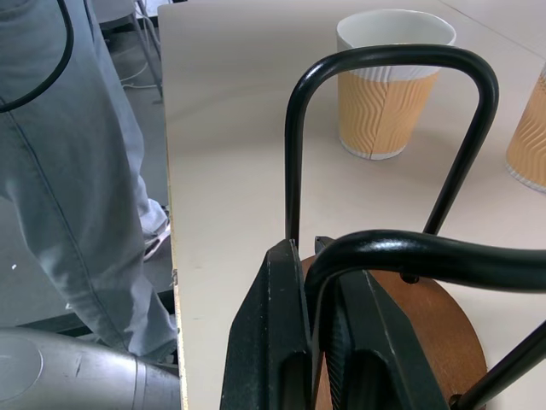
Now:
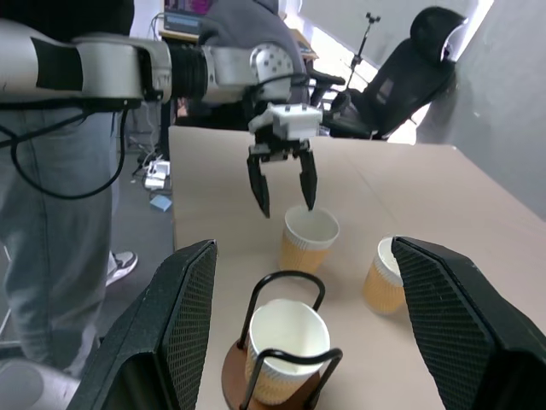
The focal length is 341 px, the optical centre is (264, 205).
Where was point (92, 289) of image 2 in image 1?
[126, 239]
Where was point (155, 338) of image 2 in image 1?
on the gripper
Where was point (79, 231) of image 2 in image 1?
[86, 169]
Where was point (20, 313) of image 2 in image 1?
[55, 276]
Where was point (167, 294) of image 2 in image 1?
on the gripper
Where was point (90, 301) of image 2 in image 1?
[129, 253]
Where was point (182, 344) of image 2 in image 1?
on the gripper
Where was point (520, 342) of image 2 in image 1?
on the gripper
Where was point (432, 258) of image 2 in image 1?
on the gripper
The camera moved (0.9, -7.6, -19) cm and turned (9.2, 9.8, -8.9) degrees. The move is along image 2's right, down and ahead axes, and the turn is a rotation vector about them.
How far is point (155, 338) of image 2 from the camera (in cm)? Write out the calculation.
In image 1: it moves with the camera, so can't triangulate
Depth: about 6.1 cm
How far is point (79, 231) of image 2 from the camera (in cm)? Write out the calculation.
In image 1: (86, 169)
Lens distortion: small
With the camera's turn undone = (86, 169) rotated by (-9.2, -9.8, 8.9) degrees = (11, 188)
Shift in x = 11 - 79 = -68 px
Pixels from centre = 11 - 264 = -253 px
Depth = (focal length * move right - pixels from centre * move ahead) / shift = (341 * 0.9 - (-253) * (-19)) / (-68) = (306.9 - 4807) / (-68) = -4500.1 / (-68) = 66.2 cm
